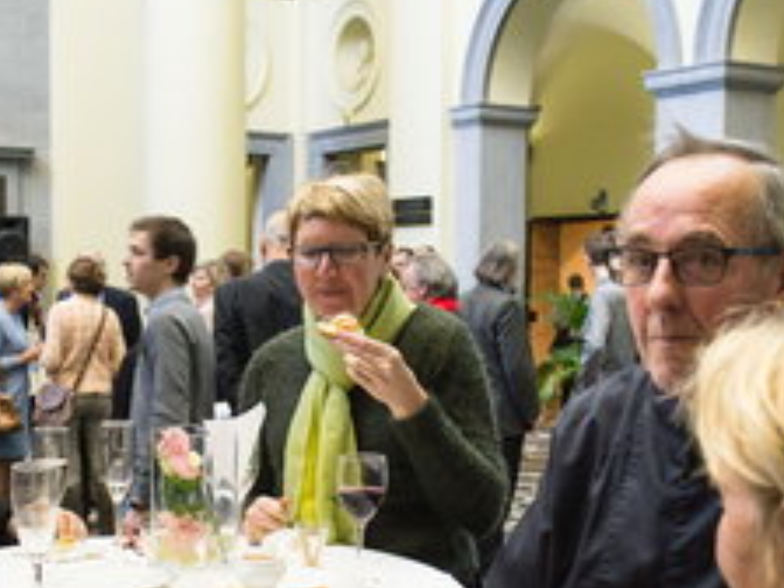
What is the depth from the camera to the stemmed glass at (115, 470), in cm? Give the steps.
Edges: (114, 419), (117, 534)
Real span parallel to the image plane: about 23.7 cm
Apparent span = sqrt((117 - 114)^2 + (534 - 419)^2) = 115 px
Focal length: about 1340 px
Depth = focal length * real span / apparent span = 1340 * 23.7 / 115 = 276.2 cm
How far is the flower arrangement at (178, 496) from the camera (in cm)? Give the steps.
Edges: (177, 426), (184, 565)
Real span parallel to the image plane: about 26.0 cm
Apparent span = sqrt((184 - 177)^2 + (565 - 426)^2) = 139 px
Depth = focal length * real span / apparent span = 1340 * 26.0 / 139 = 250.6 cm
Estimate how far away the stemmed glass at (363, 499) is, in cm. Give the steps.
Edges: (366, 452), (355, 547)
Real span parallel to the image plane: about 17.7 cm
Apparent span = sqrt((366 - 355)^2 + (547 - 452)^2) = 96 px
Depth = focal length * real span / apparent span = 1340 * 17.7 / 96 = 247.1 cm
